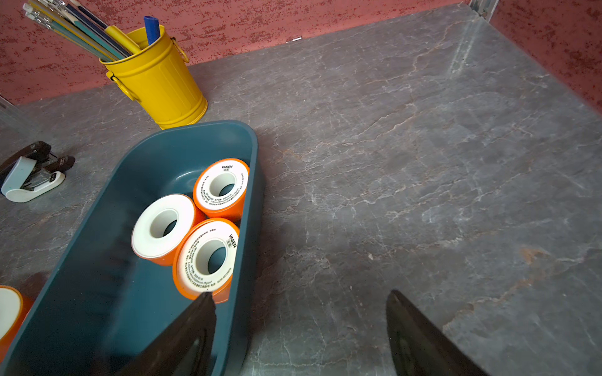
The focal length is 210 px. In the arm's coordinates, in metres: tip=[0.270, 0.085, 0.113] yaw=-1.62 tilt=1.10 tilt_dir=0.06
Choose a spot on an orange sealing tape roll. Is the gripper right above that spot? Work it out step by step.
Orange sealing tape roll: at (226, 173)
Spot straight below the gripper: (323, 324)
Offset right in the picture ≈ -0.102 m
Offset up in the picture ≈ 0.142 m
Picture right, in the arm's axes = (cos(yaw), sin(yaw)) = (cos(-1.62), sin(-1.62)) = (-0.049, -0.999)
Picture up, in the arm's axes = (-sin(yaw), cos(yaw)) = (0.999, -0.049)
Move = offset right * picture right + offset up * picture up = -0.102 * (-0.049, -0.999) + 0.142 * (0.999, -0.049) = (0.147, 0.095) m
New position = tip + move = (0.270, 0.085) + (0.147, 0.095) = (0.417, 0.180) m
Distance to move = sqrt(0.147^2 + 0.095^2) = 0.175 m
Lined up (within 0.02 m)? 0.175 >= 0.02, so no
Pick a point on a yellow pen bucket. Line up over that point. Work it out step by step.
Yellow pen bucket: at (153, 77)
Spot straight below the gripper: (323, 324)
Offset right in the picture ≈ -0.208 m
Offset up in the picture ≈ 0.266 m
Picture right, in the arm's axes = (cos(yaw), sin(yaw)) = (cos(-1.62), sin(-1.62)) = (-0.049, -0.999)
Picture up, in the arm's axes = (-sin(yaw), cos(yaw)) = (0.999, -0.049)
Move = offset right * picture right + offset up * picture up = -0.208 * (-0.049, -0.999) + 0.266 * (0.999, -0.049) = (0.276, 0.195) m
New position = tip + move = (0.270, 0.085) + (0.276, 0.195) = (0.546, 0.280) m
Distance to move = sqrt(0.276^2 + 0.195^2) = 0.338 m
Lined up to begin with (within 0.02 m)? 0.338 >= 0.02, so no
